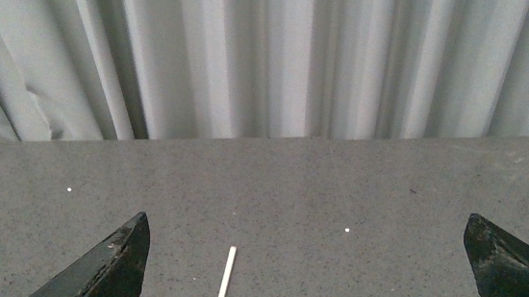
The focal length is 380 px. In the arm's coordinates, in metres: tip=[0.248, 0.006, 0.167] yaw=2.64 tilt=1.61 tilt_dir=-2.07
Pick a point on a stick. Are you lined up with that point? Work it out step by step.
Stick: pixel (232, 250)
Going straight down, the gripper lands: below the image
Error right in the image ≈ -0.061 m
Error up in the image ≈ 0.268 m
Image right, in the arm's axes = (cos(yaw), sin(yaw)) = (cos(2.64), sin(2.64)) = (-0.877, 0.481)
Image up, in the arm's axes = (-sin(yaw), cos(yaw)) = (-0.481, -0.877)
Move = error right * image right + error up * image up = -0.061 * (-0.877, 0.481) + 0.268 * (-0.481, -0.877) = (-0.075, -0.264) m
Target = tip + move = (0.248, 0.006) + (-0.075, -0.264) = (0.173, -0.258) m
Distance to move = sqrt((-0.075)^2 + (-0.264)^2) = 0.274 m
Lined up (within 0.02 m)? 0.274 >= 0.02, so no
